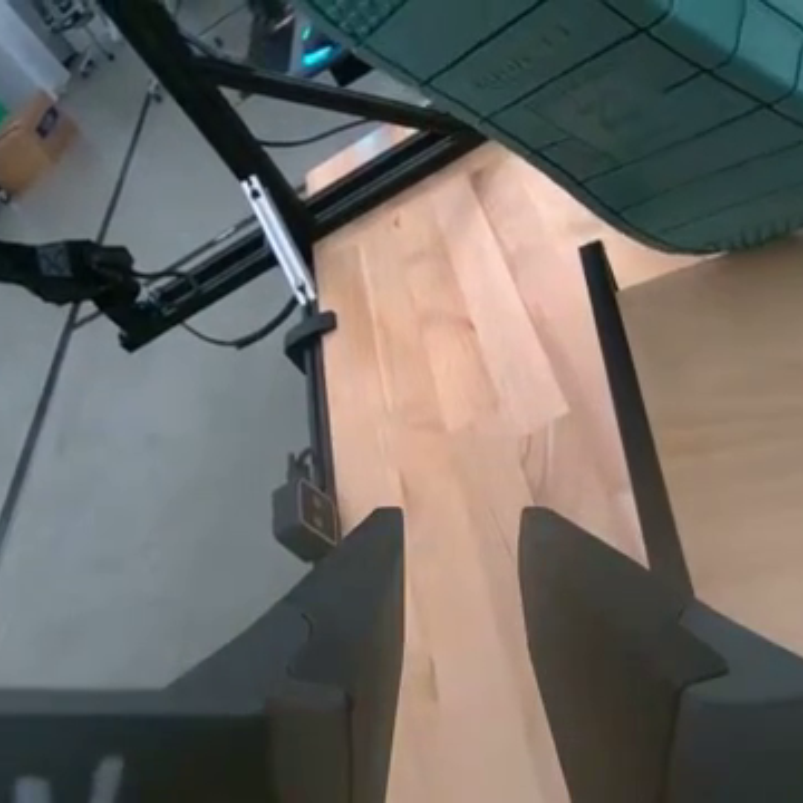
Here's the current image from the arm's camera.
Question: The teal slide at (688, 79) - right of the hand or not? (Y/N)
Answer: Y.

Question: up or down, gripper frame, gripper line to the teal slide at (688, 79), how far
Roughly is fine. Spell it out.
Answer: Up by seven centimetres.

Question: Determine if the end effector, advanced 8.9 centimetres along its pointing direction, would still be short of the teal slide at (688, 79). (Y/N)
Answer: Y.

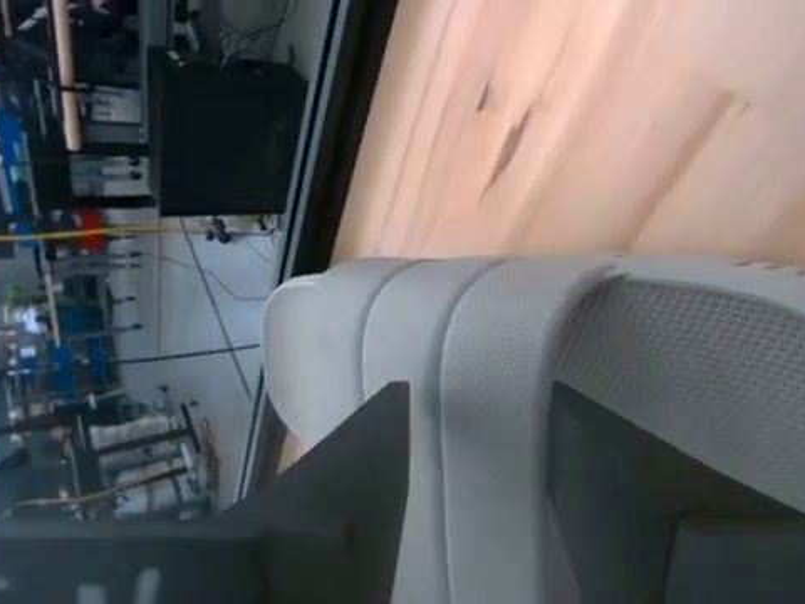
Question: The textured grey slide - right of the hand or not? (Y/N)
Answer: Y.

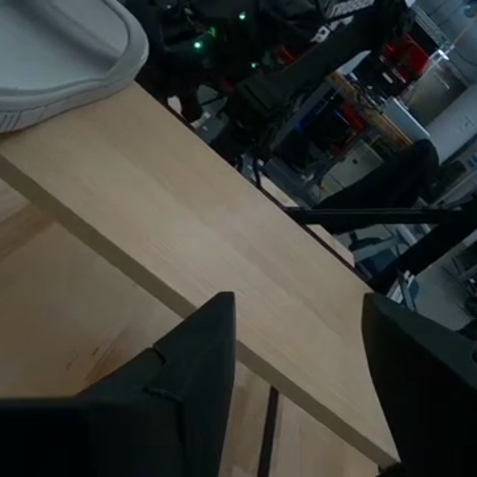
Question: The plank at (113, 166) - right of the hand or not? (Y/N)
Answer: N.

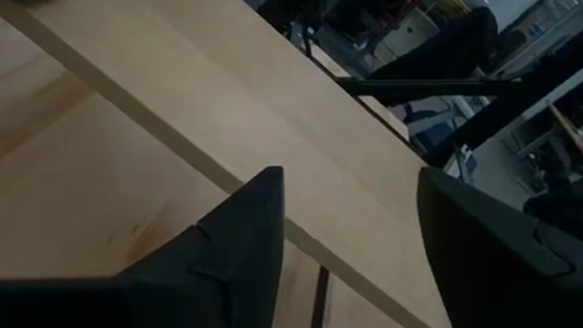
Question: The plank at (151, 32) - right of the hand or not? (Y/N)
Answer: N.

